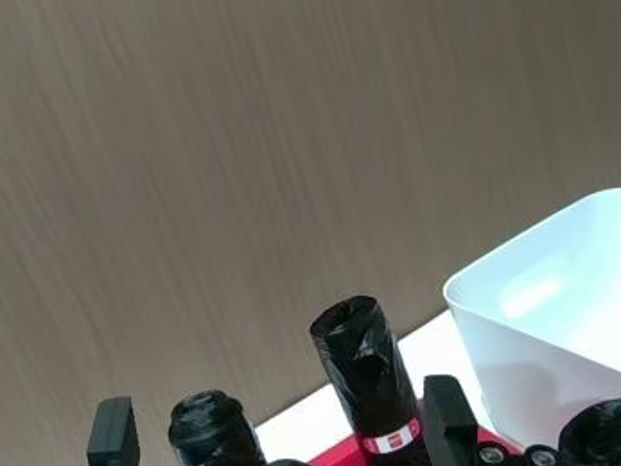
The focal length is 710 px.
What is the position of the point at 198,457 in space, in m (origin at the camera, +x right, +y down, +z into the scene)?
(-0.057, 0.113, 0.361)

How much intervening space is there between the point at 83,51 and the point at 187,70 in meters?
0.08

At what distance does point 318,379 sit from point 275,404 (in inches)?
1.80

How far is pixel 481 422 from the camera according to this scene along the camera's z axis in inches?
21.48

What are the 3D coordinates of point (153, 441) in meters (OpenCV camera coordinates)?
(-0.127, 0.168, 0.575)

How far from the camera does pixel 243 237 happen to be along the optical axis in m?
0.58

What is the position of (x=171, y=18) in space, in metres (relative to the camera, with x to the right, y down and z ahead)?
(-0.105, -0.162, 0.517)

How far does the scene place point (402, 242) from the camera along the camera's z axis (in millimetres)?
666

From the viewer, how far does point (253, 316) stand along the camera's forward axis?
1.970 feet

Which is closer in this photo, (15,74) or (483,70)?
(15,74)

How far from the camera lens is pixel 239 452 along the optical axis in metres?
0.37

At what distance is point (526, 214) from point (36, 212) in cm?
48.1

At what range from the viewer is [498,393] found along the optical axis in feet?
1.63

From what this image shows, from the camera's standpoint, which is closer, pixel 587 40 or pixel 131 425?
pixel 131 425

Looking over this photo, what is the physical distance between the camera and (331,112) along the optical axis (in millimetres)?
601

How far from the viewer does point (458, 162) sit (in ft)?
2.23

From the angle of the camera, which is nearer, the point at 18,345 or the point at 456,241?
the point at 18,345

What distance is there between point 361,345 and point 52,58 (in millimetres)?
292

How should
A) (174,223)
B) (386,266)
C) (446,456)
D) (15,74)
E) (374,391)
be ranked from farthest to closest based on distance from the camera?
1. (386,266)
2. (174,223)
3. (15,74)
4. (374,391)
5. (446,456)

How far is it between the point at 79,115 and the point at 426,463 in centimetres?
32.6

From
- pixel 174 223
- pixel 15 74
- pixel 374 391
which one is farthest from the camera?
pixel 174 223

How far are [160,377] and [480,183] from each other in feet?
1.16

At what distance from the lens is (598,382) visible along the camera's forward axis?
1.307ft
